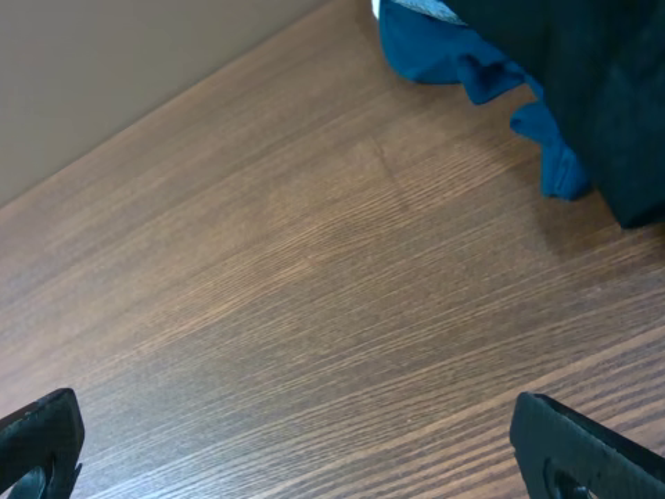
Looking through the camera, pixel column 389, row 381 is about 228 millimetres away.
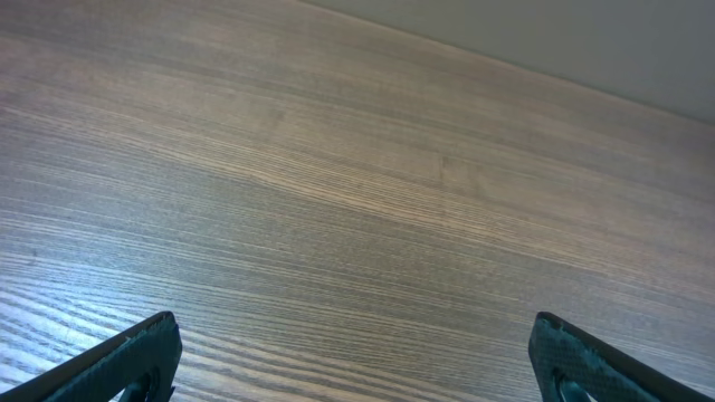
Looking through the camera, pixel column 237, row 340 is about 209 millimetres away.
